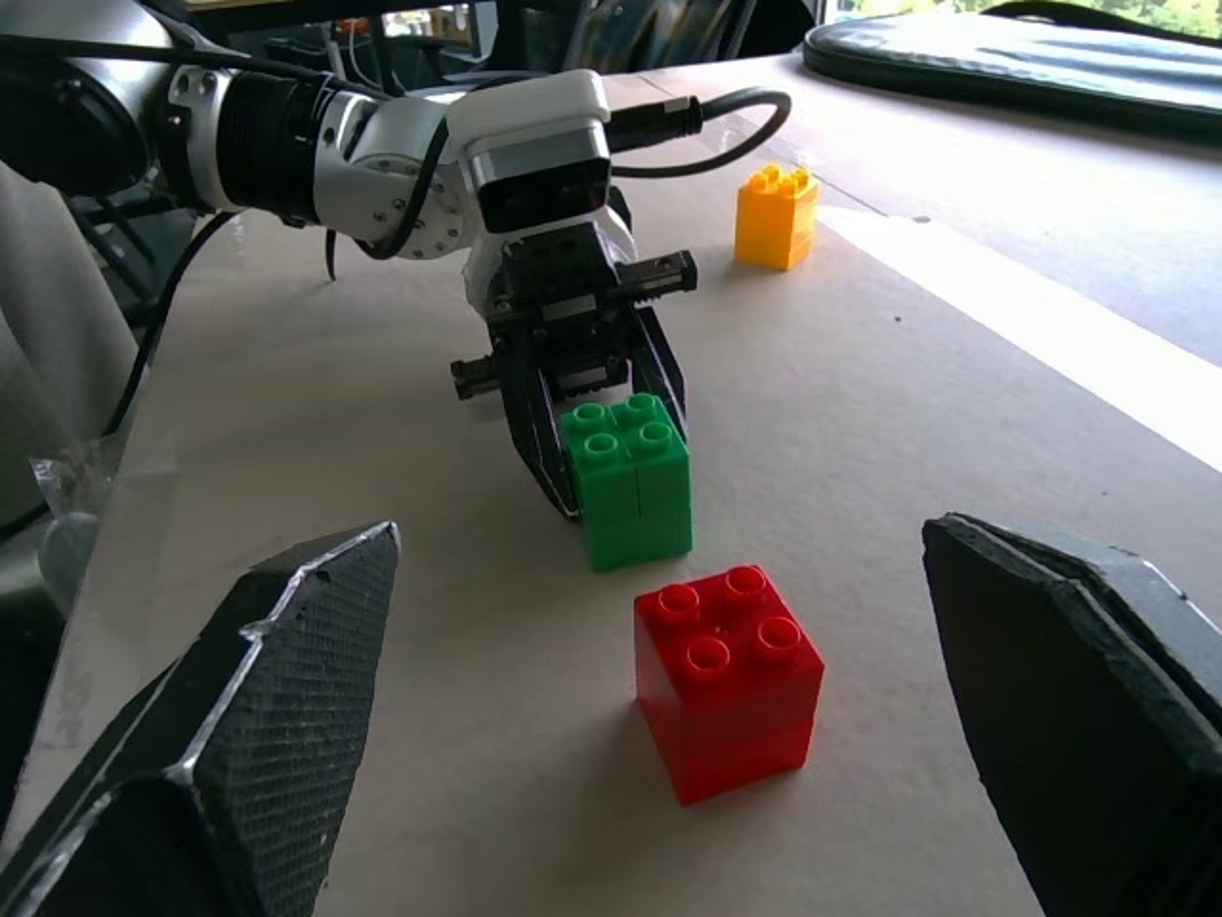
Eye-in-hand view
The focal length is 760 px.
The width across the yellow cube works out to 4 centimetres.
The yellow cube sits 37 centimetres from the camera.
